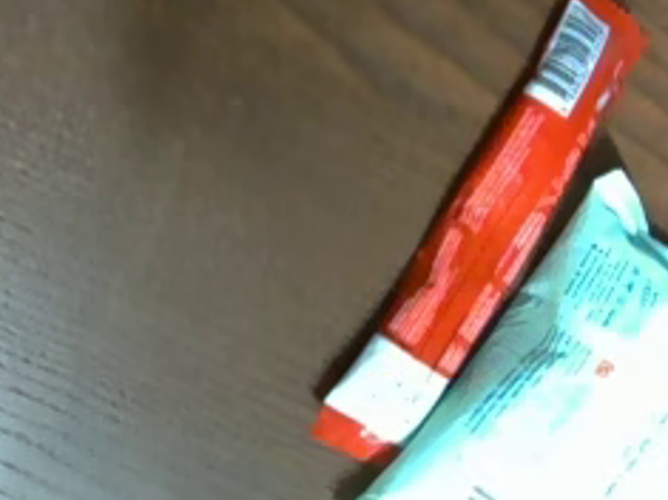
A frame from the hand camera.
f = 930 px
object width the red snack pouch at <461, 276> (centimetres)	2.8
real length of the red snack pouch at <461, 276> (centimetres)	15.4
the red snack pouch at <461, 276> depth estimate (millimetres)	269
